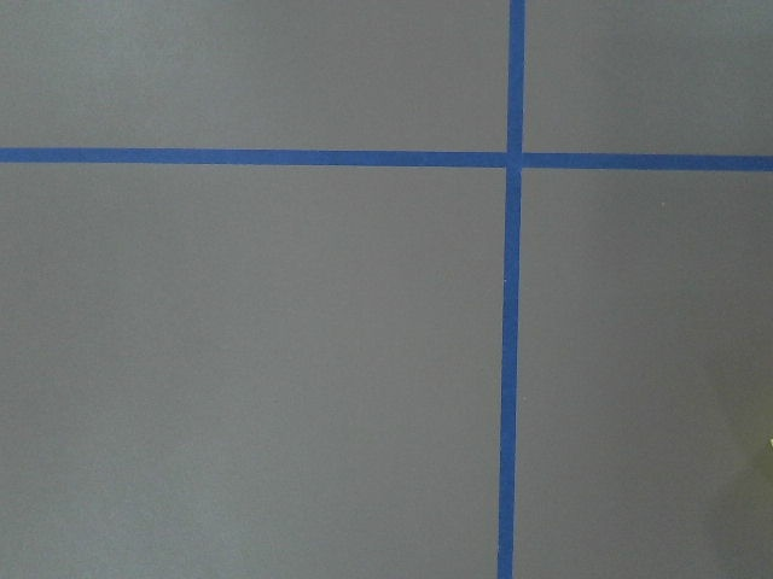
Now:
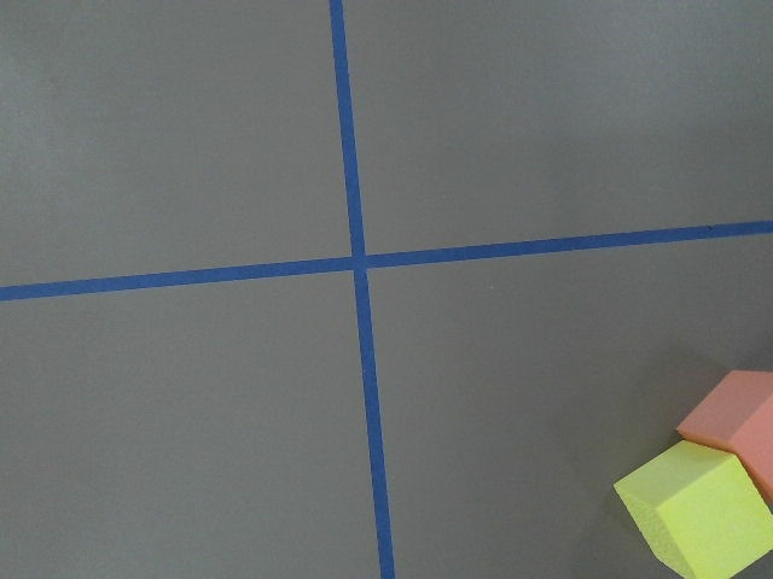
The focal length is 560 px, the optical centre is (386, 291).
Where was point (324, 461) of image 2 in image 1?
[451, 372]
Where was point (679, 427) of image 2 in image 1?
out of view
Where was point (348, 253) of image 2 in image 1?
[502, 149]
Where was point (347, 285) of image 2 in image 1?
[497, 183]
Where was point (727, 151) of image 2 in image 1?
out of view
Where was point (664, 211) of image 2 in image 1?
out of view
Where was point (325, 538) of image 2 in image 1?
[443, 452]
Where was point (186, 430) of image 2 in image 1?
[309, 320]
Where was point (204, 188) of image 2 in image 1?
[351, 60]
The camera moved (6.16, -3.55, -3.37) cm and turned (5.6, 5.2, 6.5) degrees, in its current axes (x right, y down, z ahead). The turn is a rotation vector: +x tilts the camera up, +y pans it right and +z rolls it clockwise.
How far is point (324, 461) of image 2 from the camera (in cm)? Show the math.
In image 1: (451, 372)
Lens distortion: small
With the camera's turn undone = (451, 372) rotated by (-5.6, -5.2, -6.5) degrees = (413, 423)
Disparity in x = 413 - 324 = 89 px
Pixels from centre = 413 - 386 = 27 px
Depth = (focal length * move right - pixels from centre * move ahead) / disparity = (560 * 6.16 - 27 * (-3.37)) / 89 = (3449.6 - (-90.99)) / 89 = 3540.59 / 89 = 39.8 cm
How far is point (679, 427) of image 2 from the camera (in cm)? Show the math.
In image 1: out of view, so can't triangulate
Estimated depth ~ 40.8 cm
